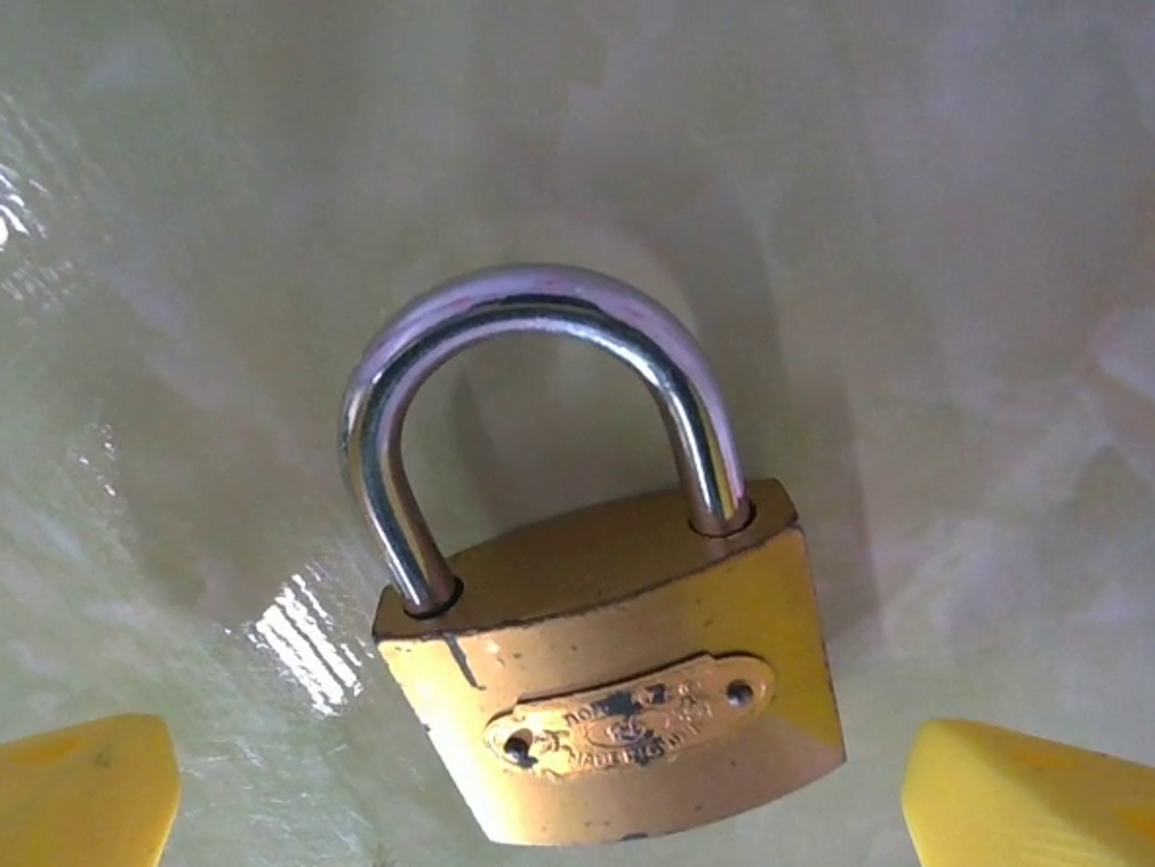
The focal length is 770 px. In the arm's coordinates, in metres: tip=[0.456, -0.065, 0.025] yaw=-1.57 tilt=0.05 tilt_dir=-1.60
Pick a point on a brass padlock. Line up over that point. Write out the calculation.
Brass padlock: at (609, 666)
Spot straight below the gripper: (537, 709)
Error right in the image ≈ 0.007 m
Error up in the image ≈ 0.015 m
Image right, in the arm's axes = (cos(yaw), sin(yaw)) = (cos(-1.57), sin(-1.57)) = (0.001, -1.000)
Image up, in the arm's axes = (-sin(yaw), cos(yaw)) = (1.000, 0.001)
Move = error right * image right + error up * image up = 0.007 * (0.001, -1.000) + 0.015 * (1.000, 0.001) = (0.015, -0.007) m
Target = tip + move = (0.456, -0.065) + (0.015, -0.007) = (0.471, -0.072) m
Distance to move = sqrt(0.015^2 + (-0.007)^2) = 0.017 m
Lined up before the move (within 0.02 m)? 0.017 < 0.02, so yes
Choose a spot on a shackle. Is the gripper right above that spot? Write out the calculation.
Shackle: at (592, 308)
Spot straight below the gripper: (537, 709)
Error right in the image ≈ 0.005 m
Error up in the image ≈ 0.052 m
Image right, in the arm's axes = (cos(yaw), sin(yaw)) = (cos(-1.57), sin(-1.57)) = (0.001, -1.000)
Image up, in the arm's axes = (-sin(yaw), cos(yaw)) = (1.000, 0.001)
Move = error right * image right + error up * image up = 0.005 * (0.001, -1.000) + 0.052 * (1.000, 0.001) = (0.052, -0.005) m
Target = tip + move = (0.456, -0.065) + (0.052, -0.005) = (0.508, -0.070) m
Distance to move = sqrt(0.052^2 + (-0.005)^2) = 0.052 m
Lined up (within 0.02 m)? 0.052 >= 0.02, so no
